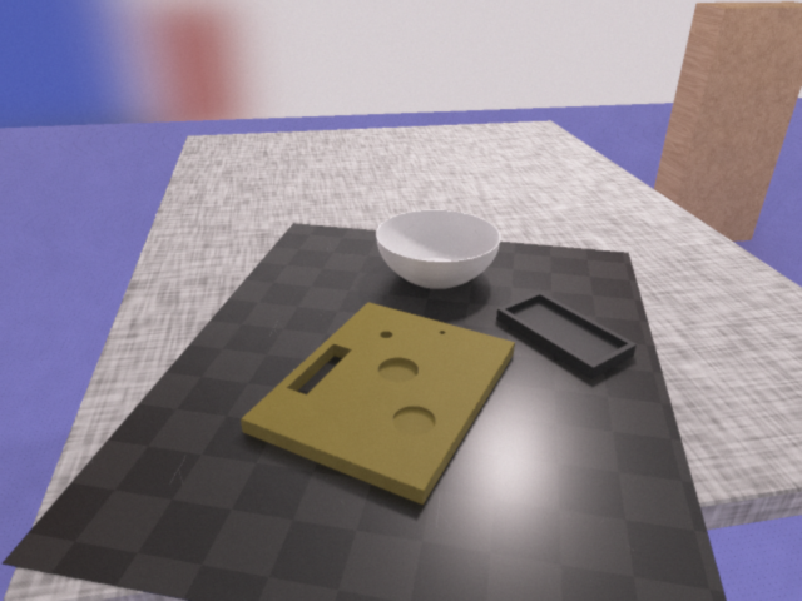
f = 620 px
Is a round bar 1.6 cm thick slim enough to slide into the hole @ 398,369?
Yep
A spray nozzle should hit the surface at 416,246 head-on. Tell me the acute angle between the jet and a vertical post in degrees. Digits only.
44
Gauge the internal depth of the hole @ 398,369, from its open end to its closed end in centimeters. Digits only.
0.6
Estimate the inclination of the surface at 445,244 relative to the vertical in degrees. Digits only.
45
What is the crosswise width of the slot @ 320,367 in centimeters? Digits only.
1.9
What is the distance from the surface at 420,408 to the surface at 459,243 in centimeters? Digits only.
28.1
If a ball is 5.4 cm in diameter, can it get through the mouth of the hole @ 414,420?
Nope
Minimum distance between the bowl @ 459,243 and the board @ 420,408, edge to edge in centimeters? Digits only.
4.6
